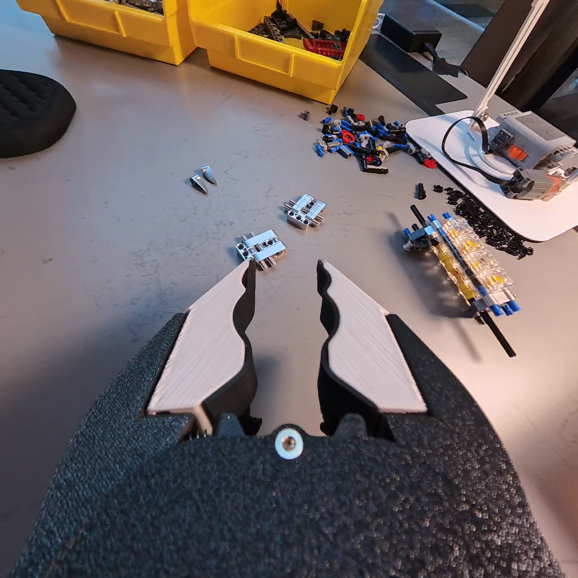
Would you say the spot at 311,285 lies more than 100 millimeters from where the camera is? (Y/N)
Y
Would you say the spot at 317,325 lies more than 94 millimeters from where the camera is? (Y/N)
Y
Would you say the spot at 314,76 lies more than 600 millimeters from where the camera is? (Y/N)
N
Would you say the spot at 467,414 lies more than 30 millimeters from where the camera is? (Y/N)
Y
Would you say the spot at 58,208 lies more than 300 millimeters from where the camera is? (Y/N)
N
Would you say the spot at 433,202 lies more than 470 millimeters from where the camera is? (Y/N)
N
